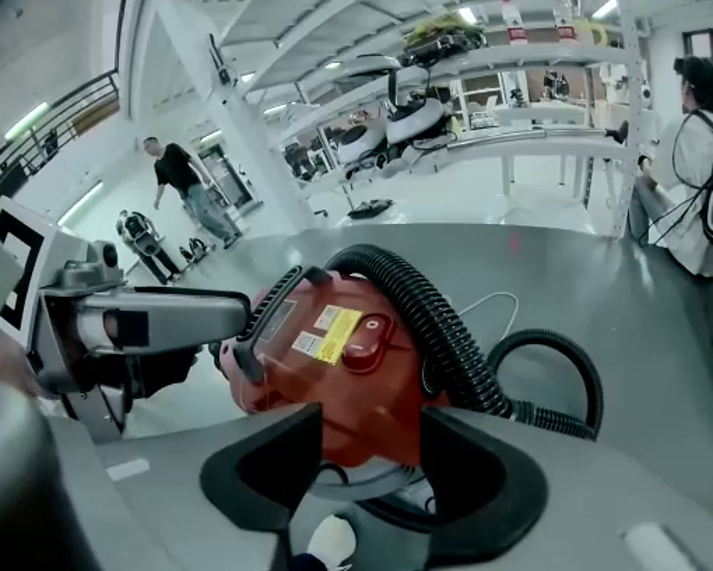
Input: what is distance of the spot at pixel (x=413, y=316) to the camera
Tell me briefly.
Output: Looks like 17.7 cm.
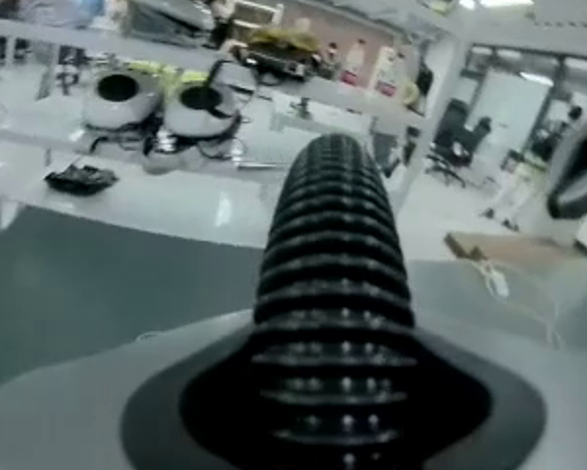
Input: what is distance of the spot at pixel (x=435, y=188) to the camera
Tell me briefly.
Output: Looks like 359.8 cm.
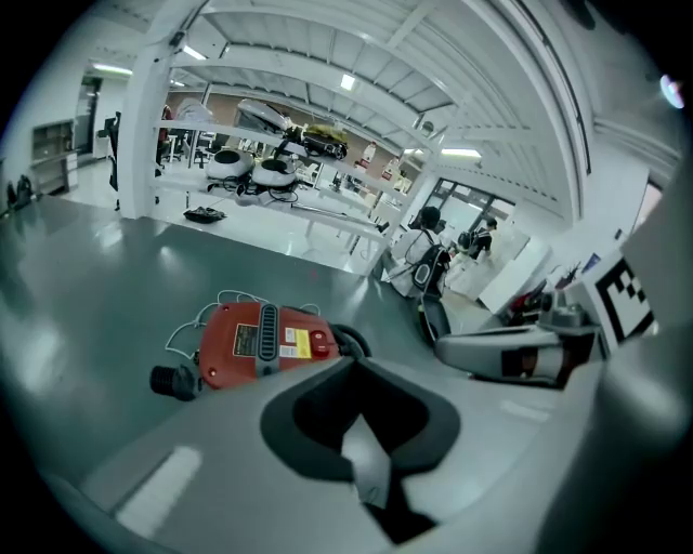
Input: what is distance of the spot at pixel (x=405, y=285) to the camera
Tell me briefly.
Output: Looks like 140.2 cm.
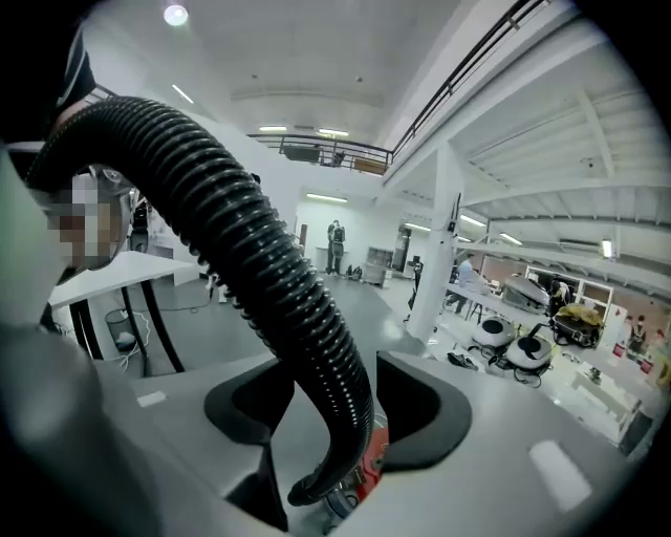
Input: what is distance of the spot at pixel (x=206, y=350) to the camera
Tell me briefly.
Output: Looks like 98.5 cm.
